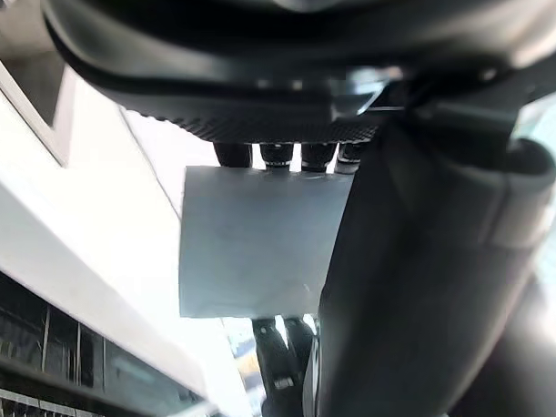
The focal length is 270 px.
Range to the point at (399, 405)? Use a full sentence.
The point at (399, 405) lies at roughly 6.5 cm from the camera.
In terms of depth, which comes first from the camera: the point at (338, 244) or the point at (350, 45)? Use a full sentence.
Between the point at (338, 244) and the point at (350, 45), the one closer to the camera is the point at (350, 45).
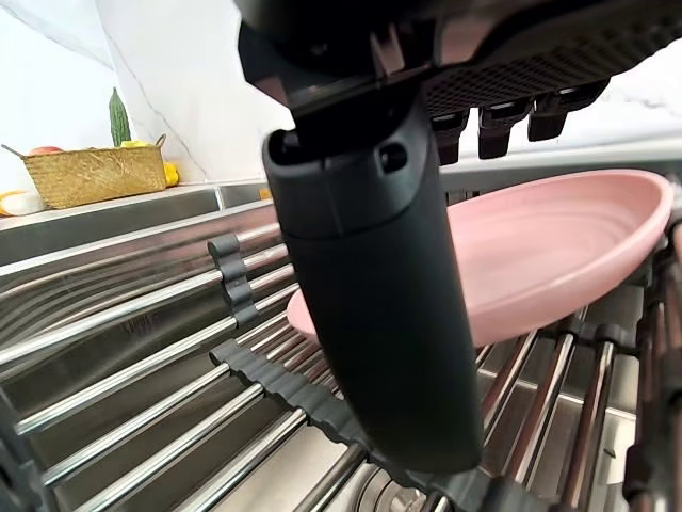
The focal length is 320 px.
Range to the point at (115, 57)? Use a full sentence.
The point at (115, 57) lies at roughly 73.9 cm from the camera.
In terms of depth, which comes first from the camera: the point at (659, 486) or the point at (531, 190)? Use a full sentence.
Between the point at (659, 486) and the point at (531, 190), the one closer to the camera is the point at (659, 486).
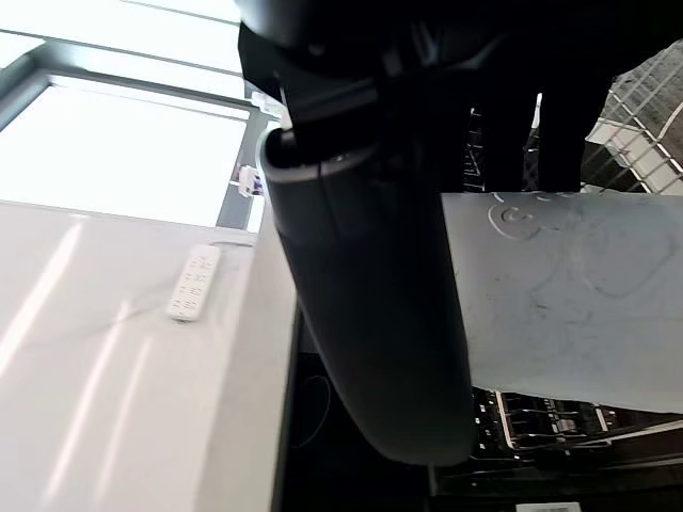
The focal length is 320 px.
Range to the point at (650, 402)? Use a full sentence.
The point at (650, 402) lies at roughly 7.8 cm from the camera.
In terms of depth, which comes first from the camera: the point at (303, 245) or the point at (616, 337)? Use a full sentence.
Between the point at (303, 245) and the point at (616, 337), the one closer to the camera is the point at (303, 245).
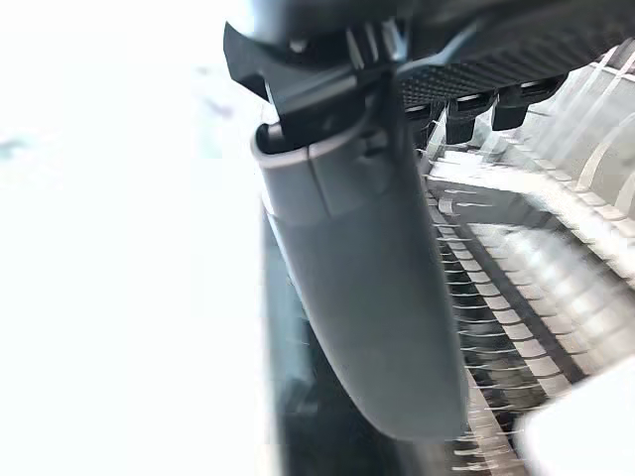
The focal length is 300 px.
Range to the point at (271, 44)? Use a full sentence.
The point at (271, 44) lies at roughly 4.8 cm from the camera.
